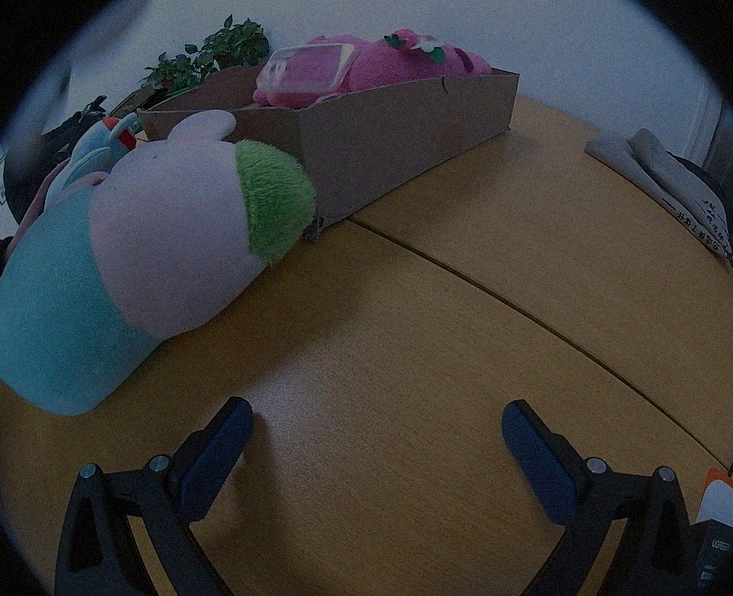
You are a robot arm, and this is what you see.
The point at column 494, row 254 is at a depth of 16.8 centimeters.
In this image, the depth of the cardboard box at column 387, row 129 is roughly 17.1 centimeters.
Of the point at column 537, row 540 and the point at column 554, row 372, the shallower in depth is the point at column 537, row 540.
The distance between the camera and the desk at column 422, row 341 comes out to 13.2 centimeters.
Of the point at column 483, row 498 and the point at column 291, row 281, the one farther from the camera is the point at column 291, row 281.
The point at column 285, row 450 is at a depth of 10.2 centimeters.
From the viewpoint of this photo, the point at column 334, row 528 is 8.2 centimeters away.
